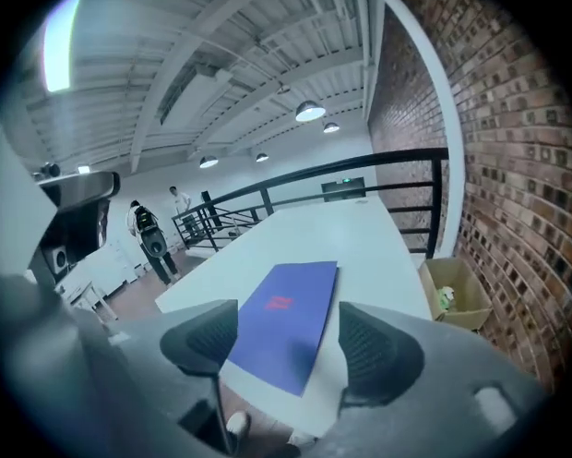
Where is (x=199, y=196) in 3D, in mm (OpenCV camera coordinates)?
(-3070, -1178, 4458)

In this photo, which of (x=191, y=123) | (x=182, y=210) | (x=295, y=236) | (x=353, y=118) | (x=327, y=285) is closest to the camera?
(x=327, y=285)

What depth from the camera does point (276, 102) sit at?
300.3 centimetres

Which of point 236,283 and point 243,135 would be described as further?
point 243,135

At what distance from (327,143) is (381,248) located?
6471mm

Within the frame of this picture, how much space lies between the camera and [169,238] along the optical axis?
3.485 metres

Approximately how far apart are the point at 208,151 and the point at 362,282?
20.678 feet

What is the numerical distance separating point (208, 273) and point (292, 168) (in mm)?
6768

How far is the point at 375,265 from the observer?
0.237m

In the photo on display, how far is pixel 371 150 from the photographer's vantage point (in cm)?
481.6

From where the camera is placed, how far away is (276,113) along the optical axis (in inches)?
143.92

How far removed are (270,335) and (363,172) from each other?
6.780 meters

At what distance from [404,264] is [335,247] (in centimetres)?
16.6

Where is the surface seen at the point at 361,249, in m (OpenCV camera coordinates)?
(0.174, 0.048, 0.297)

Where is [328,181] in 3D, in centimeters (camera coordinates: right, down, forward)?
(201.9, -224.9, 624.9)

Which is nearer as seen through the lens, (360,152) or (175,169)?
(175,169)

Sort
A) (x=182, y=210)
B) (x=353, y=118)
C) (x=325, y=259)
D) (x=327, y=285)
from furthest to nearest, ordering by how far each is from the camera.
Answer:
1. (x=353, y=118)
2. (x=182, y=210)
3. (x=325, y=259)
4. (x=327, y=285)

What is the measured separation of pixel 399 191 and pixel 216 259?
3.021 metres

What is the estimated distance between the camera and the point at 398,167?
1979 millimetres

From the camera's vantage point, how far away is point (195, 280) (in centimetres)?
36.7

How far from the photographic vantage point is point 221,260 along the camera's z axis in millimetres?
447

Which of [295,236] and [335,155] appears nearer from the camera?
[295,236]

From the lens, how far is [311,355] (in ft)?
0.421
